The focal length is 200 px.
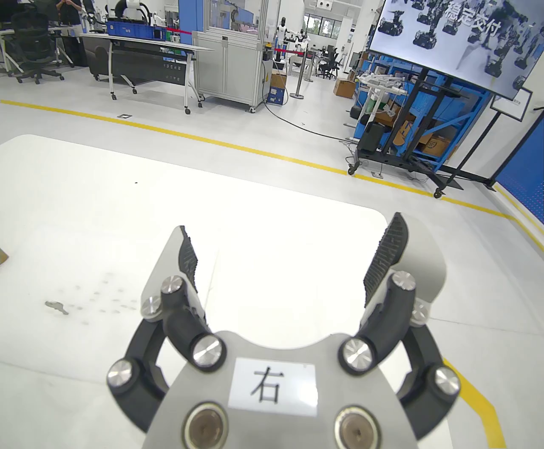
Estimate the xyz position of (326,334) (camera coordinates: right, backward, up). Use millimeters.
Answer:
(71, -280, -170)

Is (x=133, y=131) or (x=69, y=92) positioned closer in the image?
(x=133, y=131)

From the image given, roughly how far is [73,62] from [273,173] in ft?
15.674

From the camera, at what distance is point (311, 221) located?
440mm

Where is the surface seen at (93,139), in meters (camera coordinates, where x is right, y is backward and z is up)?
(-1.786, -1.856, 0.722)

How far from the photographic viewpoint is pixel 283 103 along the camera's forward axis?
3834 mm

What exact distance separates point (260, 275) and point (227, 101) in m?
3.659

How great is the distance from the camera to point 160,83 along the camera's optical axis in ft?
11.306

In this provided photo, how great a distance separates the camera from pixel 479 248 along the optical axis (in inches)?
60.05

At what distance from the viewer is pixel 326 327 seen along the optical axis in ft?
0.939

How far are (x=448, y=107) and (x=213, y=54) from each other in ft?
9.747

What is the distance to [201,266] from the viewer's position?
0.318 meters

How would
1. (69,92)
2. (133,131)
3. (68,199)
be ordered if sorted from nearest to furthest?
(68,199), (133,131), (69,92)

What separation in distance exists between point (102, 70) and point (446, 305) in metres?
4.777

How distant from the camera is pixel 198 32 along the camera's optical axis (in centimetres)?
255.6

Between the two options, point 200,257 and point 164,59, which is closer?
point 200,257

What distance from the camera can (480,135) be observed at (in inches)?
86.71
